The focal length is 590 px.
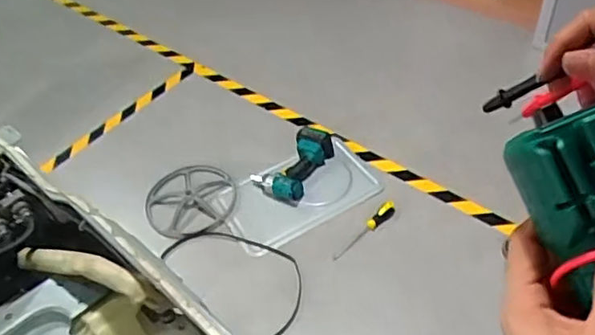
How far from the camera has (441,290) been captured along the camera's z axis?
1490 mm

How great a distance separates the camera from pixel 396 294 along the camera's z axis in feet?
4.88

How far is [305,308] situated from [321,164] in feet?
1.56

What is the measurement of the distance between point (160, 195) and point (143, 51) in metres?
0.78

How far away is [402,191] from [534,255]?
1413mm

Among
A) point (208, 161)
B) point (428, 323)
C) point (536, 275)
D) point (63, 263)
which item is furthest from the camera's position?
point (208, 161)

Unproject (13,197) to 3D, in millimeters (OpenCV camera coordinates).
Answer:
(-353, 37, 729)

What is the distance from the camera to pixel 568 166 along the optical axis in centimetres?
25.5

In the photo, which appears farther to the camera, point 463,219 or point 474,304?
point 463,219

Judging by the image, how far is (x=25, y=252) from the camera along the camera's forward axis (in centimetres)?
72.8

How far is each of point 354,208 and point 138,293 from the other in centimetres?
109.1

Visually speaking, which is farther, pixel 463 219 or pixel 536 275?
pixel 463 219

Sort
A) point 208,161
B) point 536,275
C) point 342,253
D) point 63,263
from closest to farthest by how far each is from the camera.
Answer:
point 536,275 < point 63,263 < point 342,253 < point 208,161

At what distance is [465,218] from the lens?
163.1 cm

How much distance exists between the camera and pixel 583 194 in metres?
0.25

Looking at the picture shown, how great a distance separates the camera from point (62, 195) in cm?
68.3

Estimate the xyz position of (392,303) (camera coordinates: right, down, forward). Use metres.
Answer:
(0.237, 0.338, 1.469)

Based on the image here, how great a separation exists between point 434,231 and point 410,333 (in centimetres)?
32.3

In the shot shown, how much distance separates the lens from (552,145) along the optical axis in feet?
0.84

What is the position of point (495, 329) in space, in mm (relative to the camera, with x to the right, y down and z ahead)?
(464, 380, 1384)

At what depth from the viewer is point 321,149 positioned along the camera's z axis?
1804mm

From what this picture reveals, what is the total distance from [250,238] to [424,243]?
479 millimetres

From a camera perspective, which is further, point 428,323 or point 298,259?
point 298,259
